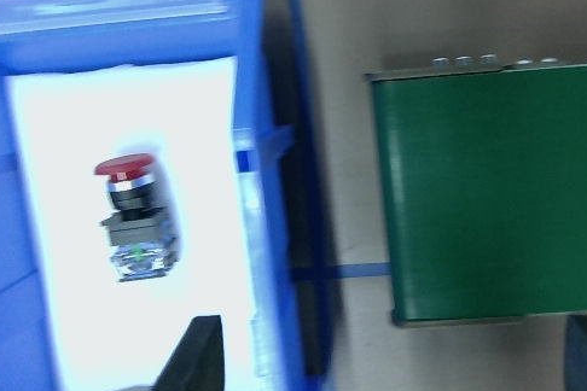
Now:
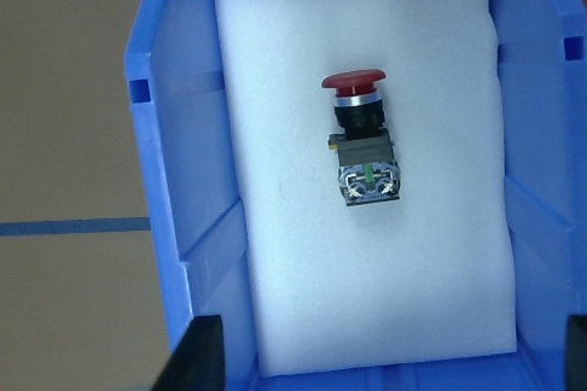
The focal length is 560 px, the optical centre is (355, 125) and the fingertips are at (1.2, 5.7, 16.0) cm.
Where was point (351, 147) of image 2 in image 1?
[121, 228]
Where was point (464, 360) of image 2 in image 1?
out of view
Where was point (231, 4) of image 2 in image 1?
[20, 92]
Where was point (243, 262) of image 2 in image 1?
[40, 327]
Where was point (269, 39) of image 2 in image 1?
[57, 124]
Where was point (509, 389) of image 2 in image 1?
out of view
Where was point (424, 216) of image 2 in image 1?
[192, 290]
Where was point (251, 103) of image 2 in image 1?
[42, 183]
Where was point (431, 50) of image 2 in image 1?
[201, 135]
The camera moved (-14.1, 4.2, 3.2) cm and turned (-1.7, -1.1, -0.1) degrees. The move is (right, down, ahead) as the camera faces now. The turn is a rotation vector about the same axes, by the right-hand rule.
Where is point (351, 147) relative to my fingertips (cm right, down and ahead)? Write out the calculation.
Match in image 1: (121, 228)
Lens distortion: small
Without the rotation = (121, 228) rotated by (1.7, 1.1, 0.1) degrees = (134, 210)
Shift in x = 134 - 351 = -217 px
Pixels from centre = 134 - 355 = -221 px
Depth = (focal length * move right - pixels from centre * move ahead) / shift = (560 * (-14.1) - (-221) * 3.2) / (-217) = (-7896 - (-707.2)) / (-217) = -7188.8 / (-217) = 33.1 cm
Right of the camera = (x - centre x) * depth / focal length = (351 - 355) * 33.1 / 560 = -0.2 cm
Down from the camera = (y - centre y) * depth / focal length = (147 - 125) * 33.1 / 560 = 1.3 cm
Offset = (right, down, depth) - fingertips = (-0.2, 1.3, 33.1) - (1.2, 5.7, 16.0) = (-1.4, -4.4, 17.1) cm
Would closing now pinch that exact spot? no
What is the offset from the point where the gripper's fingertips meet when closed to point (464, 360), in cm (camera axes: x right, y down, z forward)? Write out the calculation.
Match in image 1: out of view, so can't triangulate
Estimated depth ≈ 37.0 cm
Right of the camera = (x - centre x) * depth / focal length = (464 - 355) * 37.0 / 560 = 7.2 cm
Down from the camera = (y - centre y) * depth / focal length = (360 - 125) * 37.0 / 560 = 15.5 cm
Offset = (right, down, depth) - fingertips = (7.2, 15.5, 37.0) - (1.2, 5.7, 16.0) = (6.0, 9.8, 21.0) cm
Would closing now pinch that exact spot? no
